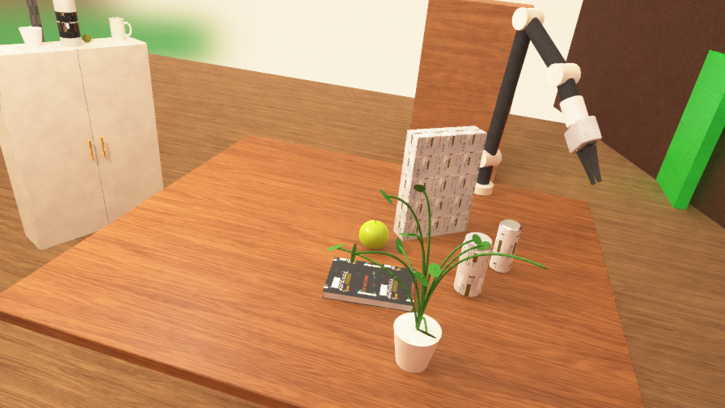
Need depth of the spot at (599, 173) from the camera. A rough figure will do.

The spot at (599, 173) lies at roughly 4 feet from the camera.

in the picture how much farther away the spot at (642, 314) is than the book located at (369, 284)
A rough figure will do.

The spot at (642, 314) is farther from the camera than the book located at (369, 284) by 4 feet.

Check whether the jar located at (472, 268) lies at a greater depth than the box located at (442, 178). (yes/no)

no

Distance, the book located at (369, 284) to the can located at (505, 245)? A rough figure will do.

Measured in 3D, the distance from the book located at (369, 284) to the can located at (505, 245) is 1 foot.

